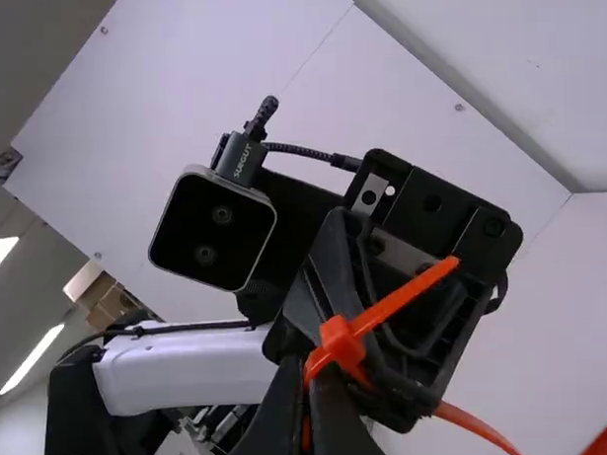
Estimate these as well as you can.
So how much further back is pixel (246, 49) than pixel (416, 176), then?
It's 645 mm farther away.

So how much further back is pixel (205, 121) than pixel (303, 200), then?
It's 639 mm farther away.

Please tell me the depth of pixel (125, 189) as seen from the camera.
Somewhere near 822 mm.

How long would a straight line from pixel (125, 189) to pixel (303, 200) be?
About 758 mm.

How far apart are pixel (416, 176) and pixel (336, 61) in real space, point to point?
roughly 717 mm

What's the depth to pixel (336, 61)?
It's 789 mm away.

How far from pixel (276, 203) is pixel (205, 121)?
roughly 699 mm

